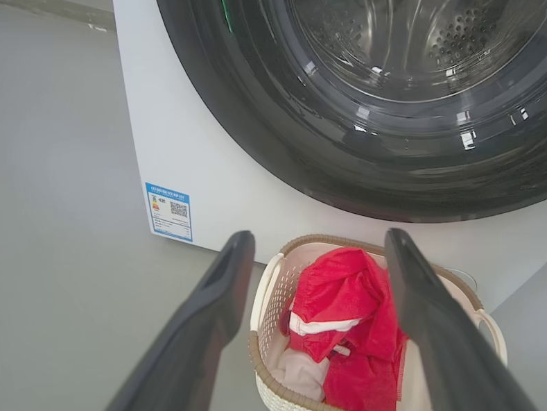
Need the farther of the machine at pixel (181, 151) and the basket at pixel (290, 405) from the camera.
The machine.
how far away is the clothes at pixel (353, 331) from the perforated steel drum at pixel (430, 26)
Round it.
36 centimeters.
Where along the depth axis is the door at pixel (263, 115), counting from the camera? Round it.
36 centimeters.
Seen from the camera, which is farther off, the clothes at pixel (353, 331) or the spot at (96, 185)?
The spot at (96, 185).
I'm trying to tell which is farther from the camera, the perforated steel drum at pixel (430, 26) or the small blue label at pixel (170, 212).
The small blue label.
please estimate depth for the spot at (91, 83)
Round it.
98 centimeters.
